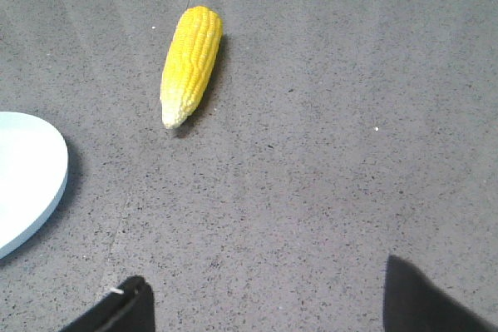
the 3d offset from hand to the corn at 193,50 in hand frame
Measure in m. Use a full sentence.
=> In the tool frame, the corn at 193,50 is offset from the fingertips by 0.079 m to the left, 0.057 m up and 0.353 m forward.
